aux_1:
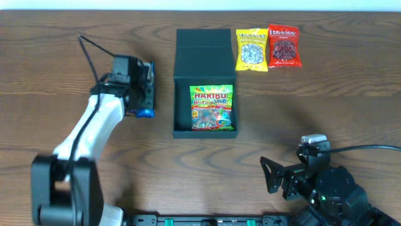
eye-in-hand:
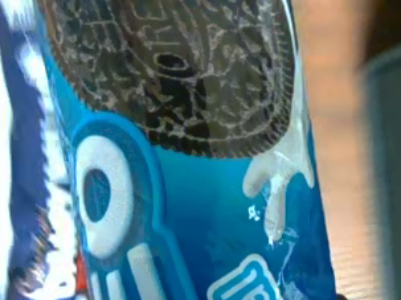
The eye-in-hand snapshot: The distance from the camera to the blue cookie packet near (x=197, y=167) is 6.2 cm.
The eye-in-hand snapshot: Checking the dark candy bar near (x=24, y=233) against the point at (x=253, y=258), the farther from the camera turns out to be the dark candy bar near (x=24, y=233).
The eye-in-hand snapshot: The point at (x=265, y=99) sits 6.8 cm from the camera.
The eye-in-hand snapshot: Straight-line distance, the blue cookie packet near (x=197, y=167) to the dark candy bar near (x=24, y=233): 11.0 cm.
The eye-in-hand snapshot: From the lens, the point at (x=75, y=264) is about 15.2 cm away.
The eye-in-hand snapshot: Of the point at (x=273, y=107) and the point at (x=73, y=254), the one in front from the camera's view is the point at (x=273, y=107).
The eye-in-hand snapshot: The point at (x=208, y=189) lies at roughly 6.2 cm from the camera.
